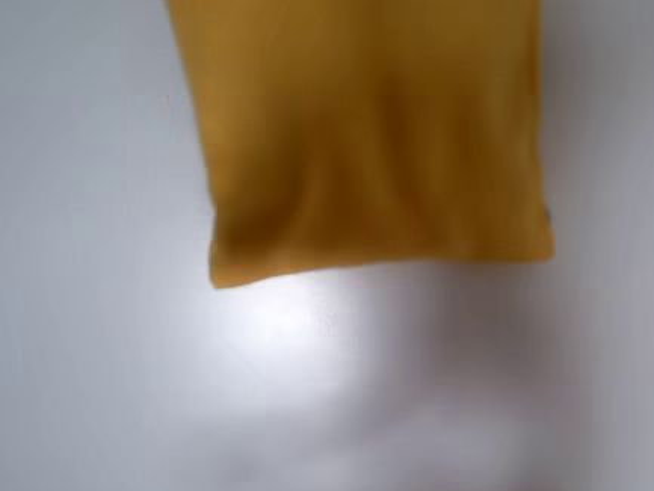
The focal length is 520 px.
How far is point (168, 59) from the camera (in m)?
0.144
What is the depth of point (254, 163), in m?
0.147
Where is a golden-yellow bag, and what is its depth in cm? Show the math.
Position in the image: (357, 37)
Edge pixels: (192, 93), (538, 87)
Size in pixels = sqrt((538 - 192)^2 + (93 - 87)^2) = 346 px
Actual size: about 9.5 cm
Depth = focal length * actual size / size in pixels = 520 * 9.5 / 346 = 14.3 cm
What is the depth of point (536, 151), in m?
0.155
